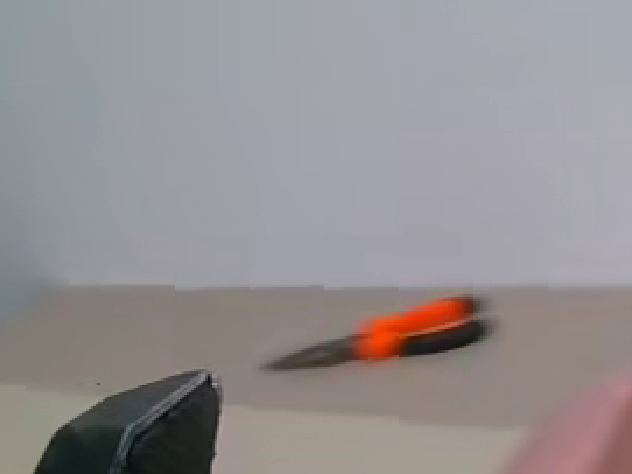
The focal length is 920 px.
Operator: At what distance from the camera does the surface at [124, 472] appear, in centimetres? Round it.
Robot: Roughly 7 centimetres from the viewpoint.
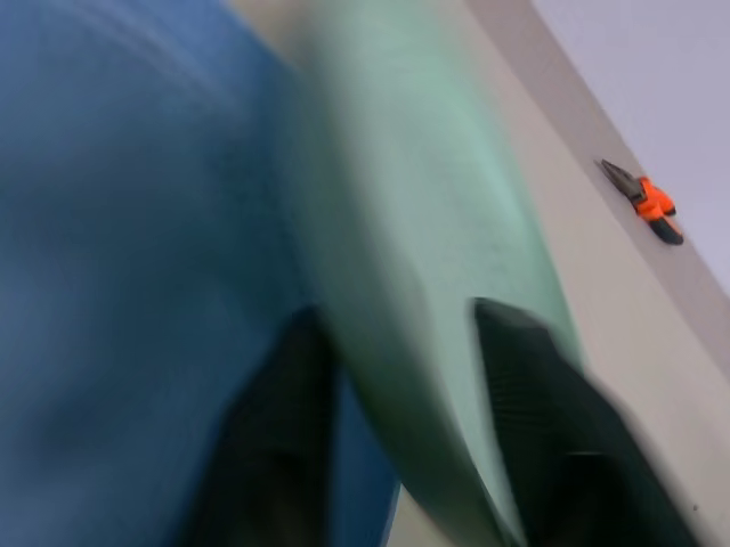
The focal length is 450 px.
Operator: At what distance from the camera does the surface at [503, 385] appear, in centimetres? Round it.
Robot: Roughly 8 centimetres from the viewpoint.
